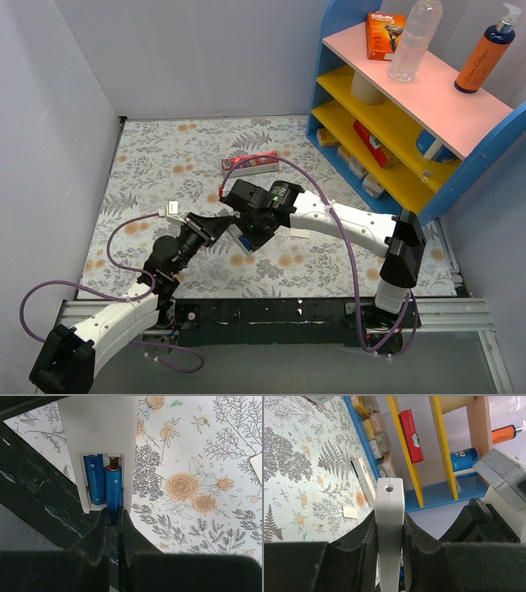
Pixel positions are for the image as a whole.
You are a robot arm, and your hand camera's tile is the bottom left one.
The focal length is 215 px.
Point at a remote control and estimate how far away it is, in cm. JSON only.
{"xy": [102, 419], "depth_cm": 9.5}
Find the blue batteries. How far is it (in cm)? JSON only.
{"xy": [96, 481], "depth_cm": 12.9}
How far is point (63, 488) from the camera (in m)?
0.316
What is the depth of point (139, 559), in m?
0.037
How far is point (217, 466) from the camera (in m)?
0.267
